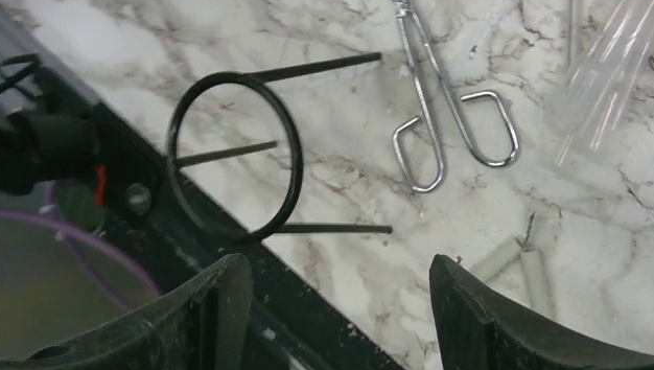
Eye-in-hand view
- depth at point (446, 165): 29.2 centimetres.
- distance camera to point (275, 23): 34.4 centimetres.
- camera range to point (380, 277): 32.6 centimetres.
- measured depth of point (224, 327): 11.6 centimetres.
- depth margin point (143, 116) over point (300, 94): 8.7 centimetres.
